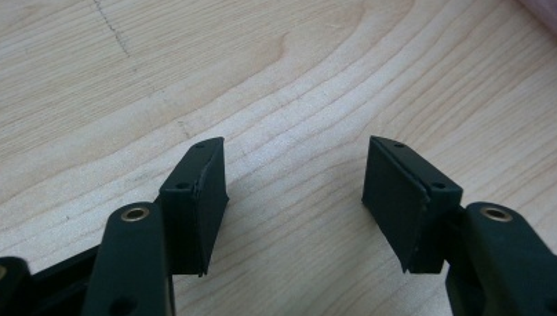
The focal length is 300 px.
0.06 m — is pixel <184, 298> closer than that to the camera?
No
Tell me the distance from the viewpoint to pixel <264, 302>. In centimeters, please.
About 9.5 cm
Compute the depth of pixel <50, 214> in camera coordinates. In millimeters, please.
About 108 mm
